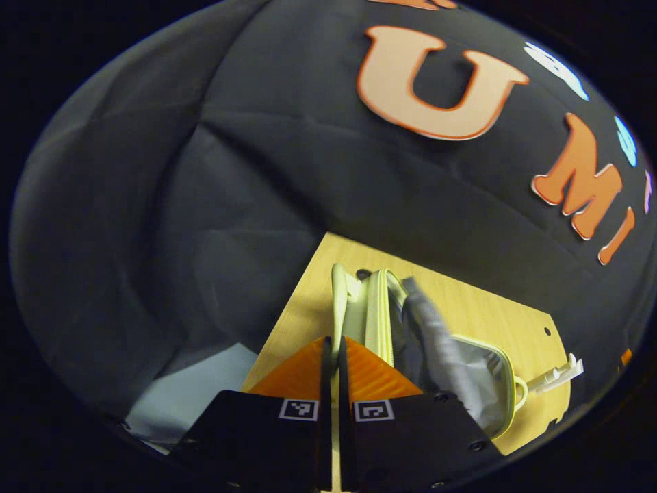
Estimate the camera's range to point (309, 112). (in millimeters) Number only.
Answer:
389
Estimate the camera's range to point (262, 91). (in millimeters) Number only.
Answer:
358
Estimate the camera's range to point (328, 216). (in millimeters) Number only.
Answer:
596
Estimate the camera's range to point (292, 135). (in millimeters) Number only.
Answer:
434
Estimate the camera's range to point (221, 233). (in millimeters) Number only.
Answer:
608
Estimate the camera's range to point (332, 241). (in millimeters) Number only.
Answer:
651
